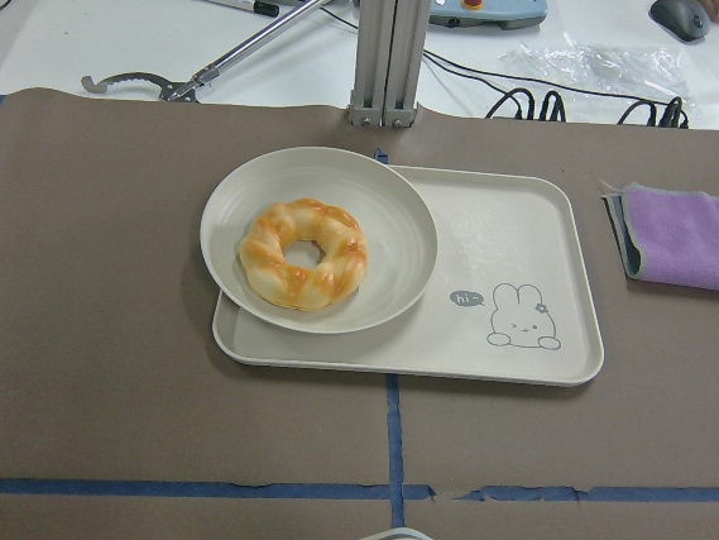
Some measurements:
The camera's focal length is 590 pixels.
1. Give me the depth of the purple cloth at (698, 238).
About 539 millimetres from the camera.
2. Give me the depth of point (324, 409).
About 431 millimetres from the camera.
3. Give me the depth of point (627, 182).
About 599 millimetres from the camera.
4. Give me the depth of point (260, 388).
About 438 millimetres from the camera.
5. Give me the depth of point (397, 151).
About 604 millimetres from the camera.
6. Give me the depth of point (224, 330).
About 458 millimetres from the camera.
